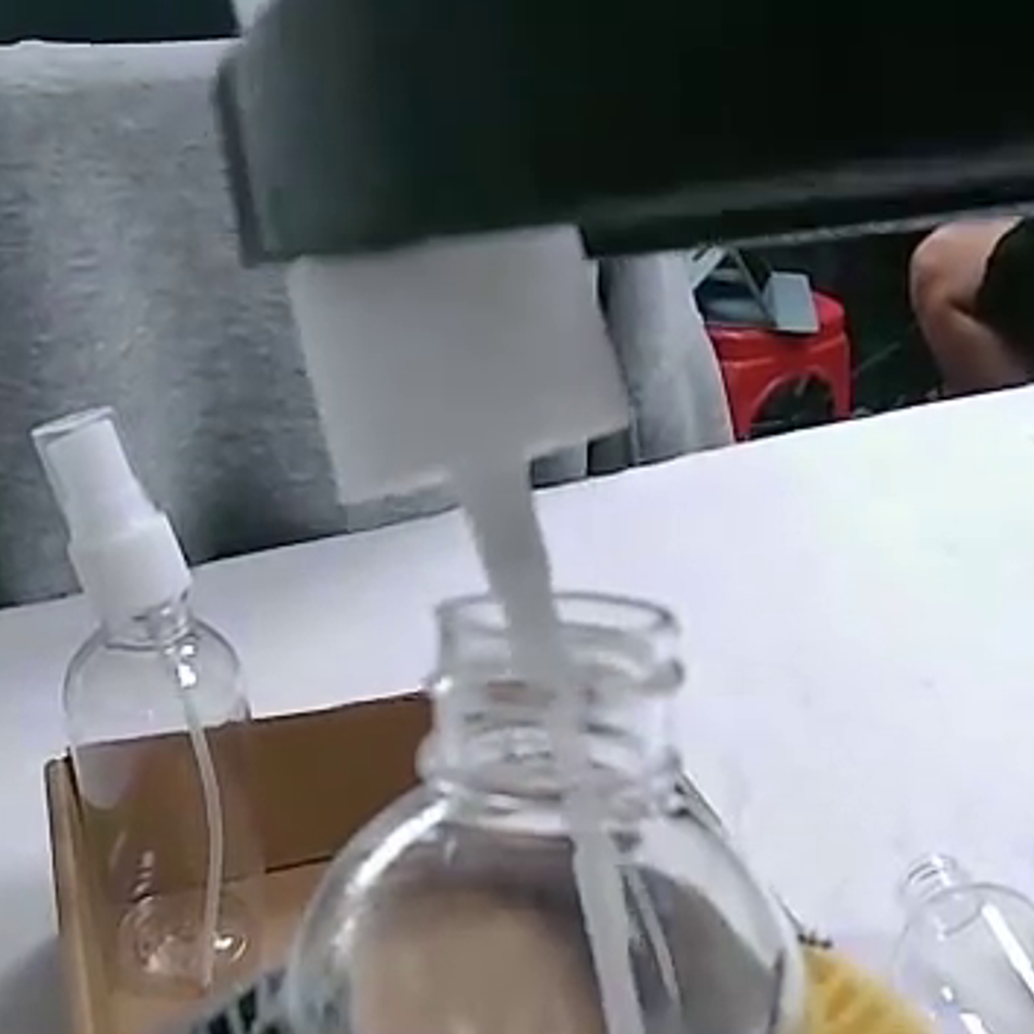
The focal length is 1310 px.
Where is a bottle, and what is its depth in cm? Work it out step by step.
Position in the image: (153, 684)
Edge pixels: (66, 706), (244, 688)
Size in the image = √((244 − 66)² + (706 − 688)²) = 179 px
True size ≈ 4.4 cm
Depth = focal length × true size ÷ size in the image = 1310 × 4.4 ÷ 179 = 32.2 cm
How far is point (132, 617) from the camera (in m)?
0.308
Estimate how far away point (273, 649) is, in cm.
53.7
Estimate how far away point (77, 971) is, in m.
0.299
